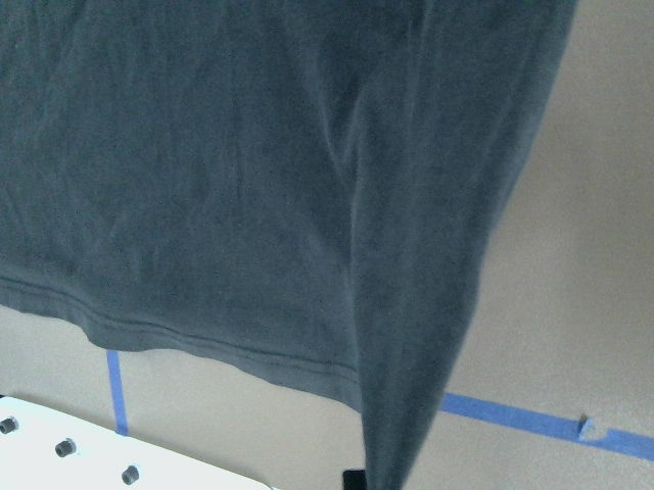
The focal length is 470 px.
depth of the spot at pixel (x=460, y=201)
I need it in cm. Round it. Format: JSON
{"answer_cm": 18}

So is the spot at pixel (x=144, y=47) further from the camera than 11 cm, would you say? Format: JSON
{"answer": true}

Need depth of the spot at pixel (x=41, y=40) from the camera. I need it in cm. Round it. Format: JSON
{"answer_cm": 26}

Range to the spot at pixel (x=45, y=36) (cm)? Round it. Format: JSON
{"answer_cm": 25}

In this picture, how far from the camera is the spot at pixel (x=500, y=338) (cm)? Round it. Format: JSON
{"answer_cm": 20}

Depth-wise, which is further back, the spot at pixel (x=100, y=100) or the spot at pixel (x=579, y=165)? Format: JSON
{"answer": "spot at pixel (x=100, y=100)"}

